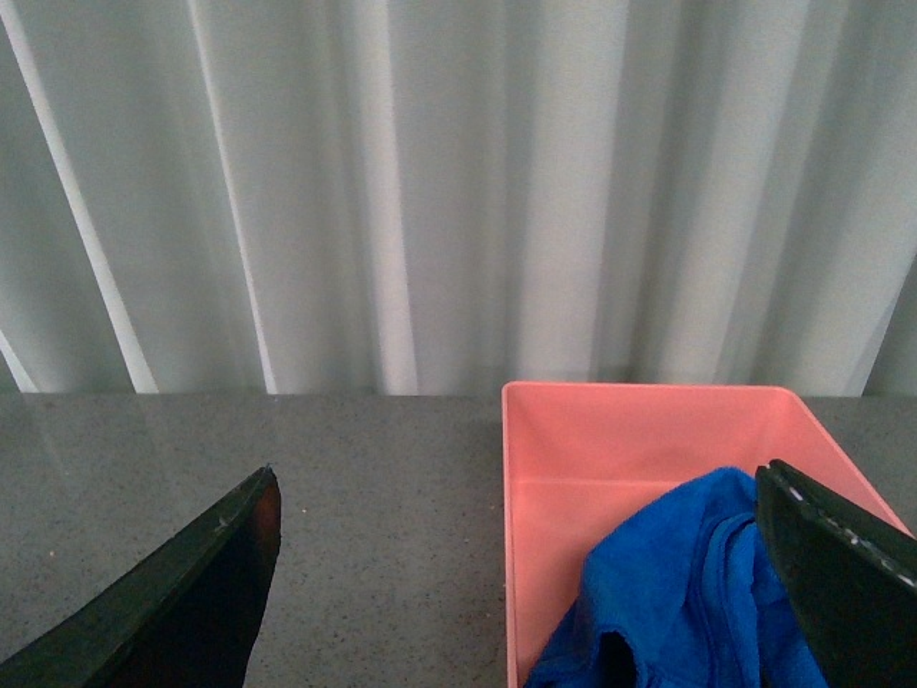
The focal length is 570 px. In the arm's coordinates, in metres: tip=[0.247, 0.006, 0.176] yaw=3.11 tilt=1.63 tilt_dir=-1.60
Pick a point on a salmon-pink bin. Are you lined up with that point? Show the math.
Salmon-pink bin: pixel (602, 446)
Going straight down, the gripper lands: below the picture
Gap right in the picture ≈ 0.116 m
Gap up in the picture ≈ 0.349 m
Picture right, in the arm's axes = (cos(yaw), sin(yaw)) = (cos(3.11), sin(3.11)) = (-1.000, 0.032)
Picture up, in the arm's axes = (-sin(yaw), cos(yaw)) = (-0.032, -1.000)
Move = gap right × picture right + gap up × picture up = 0.116 × (-1.000, 0.032) + 0.349 × (-0.032, -1.000) = (-0.127, -0.345) m
Goal = tip + move = (0.247, 0.006) + (-0.127, -0.345) = (0.120, -0.339) m
Distance to move = √((-0.127)² + (-0.345)²) = 0.368 m
Lined up (within 0.02 m)? 0.368 ≥ 0.02, so no
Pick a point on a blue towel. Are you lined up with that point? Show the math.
Blue towel: pixel (688, 588)
Going straight down, the gripper lands: below the picture
Gap right in the picture ≈ 0.138 m
Gap up in the picture ≈ 0.187 m
Picture right, in the arm's axes = (cos(yaw), sin(yaw)) = (cos(3.11), sin(3.11)) = (-1.000, 0.032)
Picture up, in the arm's axes = (-sin(yaw), cos(yaw)) = (-0.032, -1.000)
Move = gap right × picture right + gap up × picture up = 0.138 × (-1.000, 0.032) + 0.187 × (-0.032, -1.000) = (-0.144, -0.183) m
Goal = tip + move = (0.247, 0.006) + (-0.144, -0.183) = (0.103, -0.177) m
Distance to move = √((-0.144)² + (-0.183)²) = 0.233 m
Lined up (within 0.02 m)? 0.233 ≥ 0.02, so no
